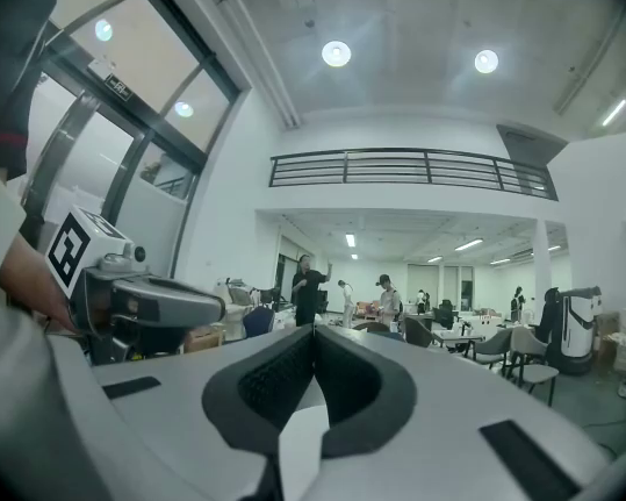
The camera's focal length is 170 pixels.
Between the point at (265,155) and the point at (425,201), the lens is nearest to the point at (425,201).
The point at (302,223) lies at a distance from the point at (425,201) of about 3.34 m.
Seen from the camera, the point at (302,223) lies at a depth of 5.13 m.
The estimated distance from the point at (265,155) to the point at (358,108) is 2.64 m.
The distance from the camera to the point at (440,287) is 6.13 m.
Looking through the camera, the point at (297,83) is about 3.10 m away.
